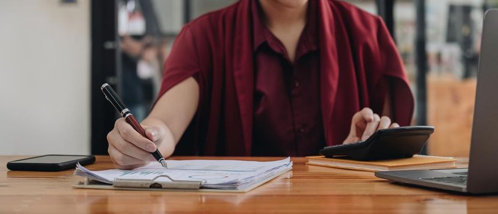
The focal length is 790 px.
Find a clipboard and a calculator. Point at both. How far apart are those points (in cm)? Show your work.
Clipboard: pixel (164, 184), depth ≈ 95.5 cm
Calculator: pixel (384, 144), depth ≈ 115.6 cm
Difference across the image ≈ 30.2 cm
Depth difference = 115.6 - 95.5 = 20.1 cm
Straight-line distance = √(difference across the image² + depth difference²) = √(30.2² + 20.1²) = 36.3 cm
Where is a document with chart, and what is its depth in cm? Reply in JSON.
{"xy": [197, 172], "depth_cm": 105.1}
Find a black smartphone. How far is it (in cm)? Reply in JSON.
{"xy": [50, 162], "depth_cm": 117.6}
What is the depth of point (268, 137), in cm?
159.4
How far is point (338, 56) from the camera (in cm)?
164.2
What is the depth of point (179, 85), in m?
1.55
